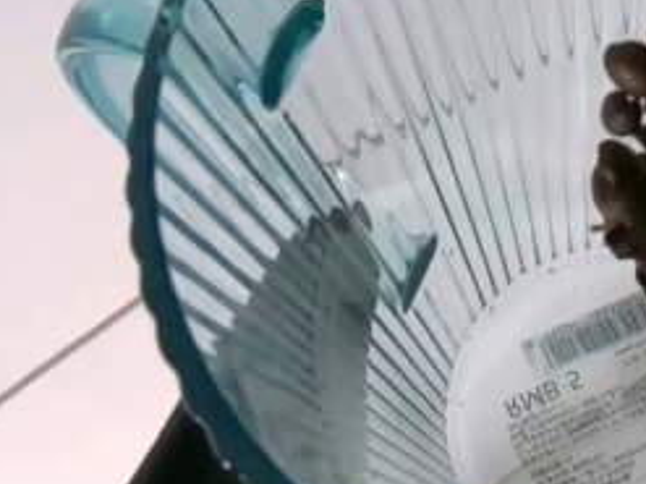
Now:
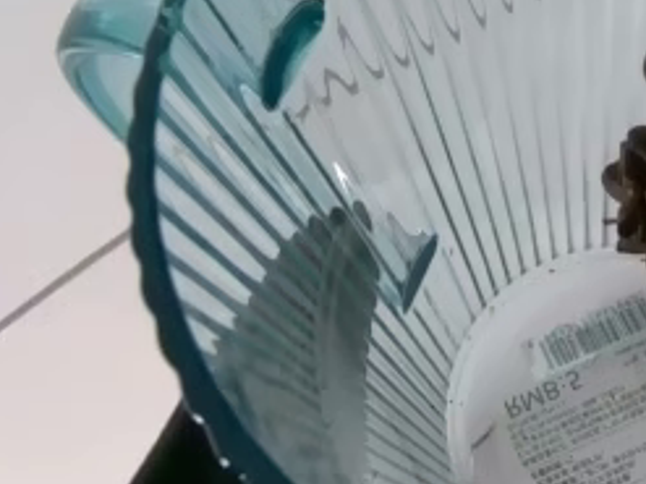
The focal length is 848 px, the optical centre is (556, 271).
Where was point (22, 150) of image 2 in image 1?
[45, 218]
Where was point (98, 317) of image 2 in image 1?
[109, 377]
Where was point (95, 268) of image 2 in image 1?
[112, 330]
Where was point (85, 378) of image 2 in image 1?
[95, 438]
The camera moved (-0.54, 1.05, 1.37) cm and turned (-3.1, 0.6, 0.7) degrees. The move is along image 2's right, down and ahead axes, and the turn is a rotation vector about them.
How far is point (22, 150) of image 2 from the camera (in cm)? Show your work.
In image 1: (45, 218)
Lens distortion: small
With the camera's turn undone = (45, 218) rotated by (3.1, -0.6, -0.7) degrees = (29, 178)
Disparity in y = 178 - 150 = 28 px
Pixels from centre = 178 - 271 = -93 px
Depth = (focal length * move down - pixels from centre * move ahead) / disparity = (848 * 1.05 - (-93) * 1.37) / 28 = (890.4 - (-127.41)) / 28 = 1017.81 / 28 = 36.4 cm
